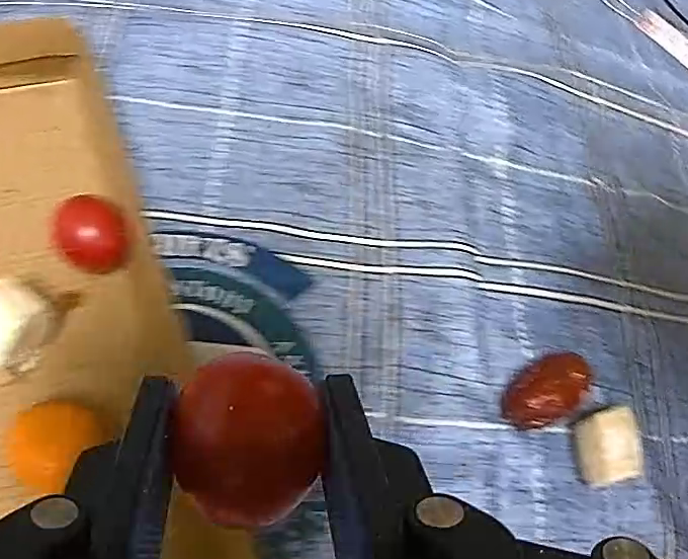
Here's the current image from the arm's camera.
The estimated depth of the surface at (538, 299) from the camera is 11.8 inches.
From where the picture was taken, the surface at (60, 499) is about 3.0 inches away.
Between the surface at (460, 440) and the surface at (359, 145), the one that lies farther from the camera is the surface at (359, 145).
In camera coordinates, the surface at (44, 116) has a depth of 10.9 inches.
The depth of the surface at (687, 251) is 13.7 inches.
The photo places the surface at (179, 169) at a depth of 11.3 inches.
